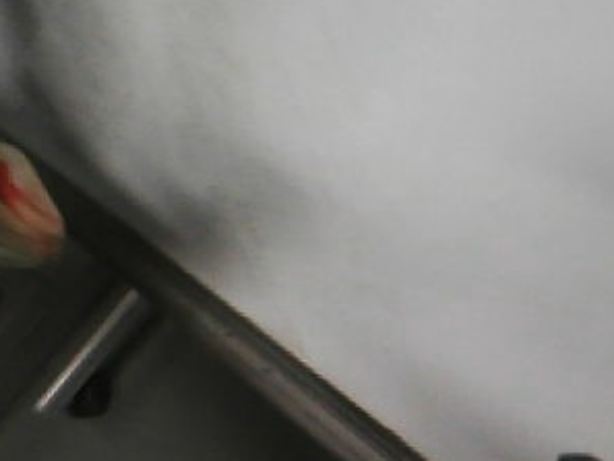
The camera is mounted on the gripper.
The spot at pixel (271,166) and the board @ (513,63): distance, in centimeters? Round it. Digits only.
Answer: 9
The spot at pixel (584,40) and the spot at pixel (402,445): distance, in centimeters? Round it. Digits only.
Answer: 13
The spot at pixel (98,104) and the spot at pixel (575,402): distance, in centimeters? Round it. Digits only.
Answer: 19
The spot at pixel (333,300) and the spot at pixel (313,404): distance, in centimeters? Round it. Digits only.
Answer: 4
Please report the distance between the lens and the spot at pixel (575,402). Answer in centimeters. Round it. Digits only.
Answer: 22
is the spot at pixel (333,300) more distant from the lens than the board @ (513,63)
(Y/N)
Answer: Y
